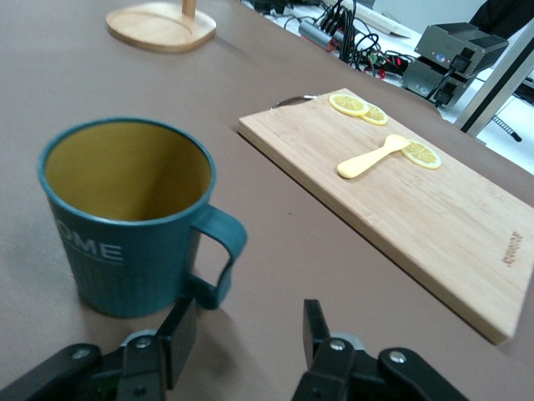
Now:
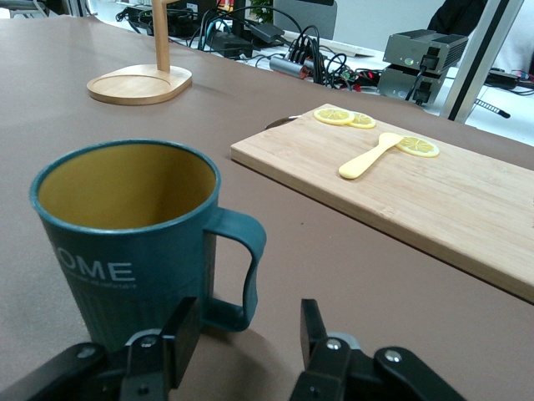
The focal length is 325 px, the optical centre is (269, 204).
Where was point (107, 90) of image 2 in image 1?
[126, 28]
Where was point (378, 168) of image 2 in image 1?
[376, 171]
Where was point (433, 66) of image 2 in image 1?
[463, 69]
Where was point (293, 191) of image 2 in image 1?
[289, 178]
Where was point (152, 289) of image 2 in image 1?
[136, 268]
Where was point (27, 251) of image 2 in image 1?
[28, 193]
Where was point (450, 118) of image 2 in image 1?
[462, 129]
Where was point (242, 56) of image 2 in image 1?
[273, 12]
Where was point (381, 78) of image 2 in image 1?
[408, 69]
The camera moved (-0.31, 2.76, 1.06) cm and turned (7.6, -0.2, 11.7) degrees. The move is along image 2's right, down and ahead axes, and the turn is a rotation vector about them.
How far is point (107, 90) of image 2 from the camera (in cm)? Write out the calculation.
Match in image 1: (126, 28)
Lens distortion: small
Corrected for the turn = (126, 28) rotated by (-7.6, 0.2, -11.7) degrees = (108, 110)
Shift in y = 110 - 90 = 20 px
Pixels from centre = 110 - 204 = -94 px
Depth = (focal length * move down - pixels from centre * move ahead) / shift = (325 * 2.76 - (-94) * 1.06) / 20 = (897 - (-99.64)) / 20 = 996.64 / 20 = 49.8 cm
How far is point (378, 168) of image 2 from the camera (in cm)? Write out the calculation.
Match in image 1: (376, 171)
Lens distortion: small
Corrected for the turn = (376, 171) rotated by (-7.6, 0.2, -11.7) degrees = (372, 193)
Shift in y = 193 - 168 = 25 px
Pixels from centre = 193 - 204 = -11 px
Depth = (focal length * move down - pixels from centre * move ahead) / shift = (325 * 2.76 - (-11) * 1.06) / 25 = (897 - (-11.66)) / 25 = 908.66 / 25 = 36.3 cm
